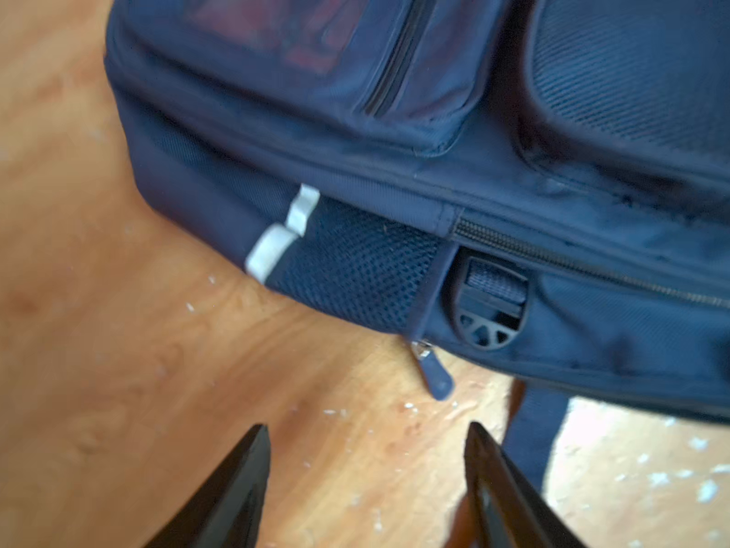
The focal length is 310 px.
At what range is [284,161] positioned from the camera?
133 mm

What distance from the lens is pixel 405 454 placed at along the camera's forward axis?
160mm

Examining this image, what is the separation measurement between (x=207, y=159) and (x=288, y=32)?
0.067m

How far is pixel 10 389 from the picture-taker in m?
0.166

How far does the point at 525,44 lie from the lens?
109 millimetres

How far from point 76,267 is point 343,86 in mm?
180

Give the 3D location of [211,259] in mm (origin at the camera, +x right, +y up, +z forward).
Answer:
(-89, 8, 177)

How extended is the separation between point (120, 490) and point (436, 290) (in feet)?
0.598

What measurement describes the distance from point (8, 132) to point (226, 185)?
17.8 cm

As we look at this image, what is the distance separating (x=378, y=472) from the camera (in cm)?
15.8

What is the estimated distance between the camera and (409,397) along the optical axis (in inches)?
6.46

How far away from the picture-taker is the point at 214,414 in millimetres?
163

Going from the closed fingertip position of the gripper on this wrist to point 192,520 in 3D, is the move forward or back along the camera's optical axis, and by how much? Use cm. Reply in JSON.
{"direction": "back", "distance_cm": 3.4}

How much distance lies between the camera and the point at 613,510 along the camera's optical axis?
15.5 cm

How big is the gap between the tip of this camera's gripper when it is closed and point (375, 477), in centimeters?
7.9

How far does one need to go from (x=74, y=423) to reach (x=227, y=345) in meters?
0.085

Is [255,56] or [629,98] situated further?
[255,56]

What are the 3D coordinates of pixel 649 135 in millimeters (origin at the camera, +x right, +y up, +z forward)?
(92, 42, 97)

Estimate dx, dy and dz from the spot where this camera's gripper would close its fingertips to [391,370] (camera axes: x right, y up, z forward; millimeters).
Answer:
(15, 0, 71)

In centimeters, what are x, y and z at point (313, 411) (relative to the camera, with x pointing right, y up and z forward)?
(-2.7, -6.7, 16.3)

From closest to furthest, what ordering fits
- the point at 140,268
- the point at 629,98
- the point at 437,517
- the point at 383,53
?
the point at 629,98
the point at 383,53
the point at 437,517
the point at 140,268

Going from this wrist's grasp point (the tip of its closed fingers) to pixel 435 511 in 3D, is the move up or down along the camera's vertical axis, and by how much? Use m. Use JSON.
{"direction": "down", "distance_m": 0.062}

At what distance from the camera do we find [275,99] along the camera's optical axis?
0.131 meters

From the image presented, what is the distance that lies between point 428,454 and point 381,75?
16.9 cm

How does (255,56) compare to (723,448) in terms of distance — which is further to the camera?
(723,448)

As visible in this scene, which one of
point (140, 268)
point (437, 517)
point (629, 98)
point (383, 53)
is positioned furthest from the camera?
point (140, 268)
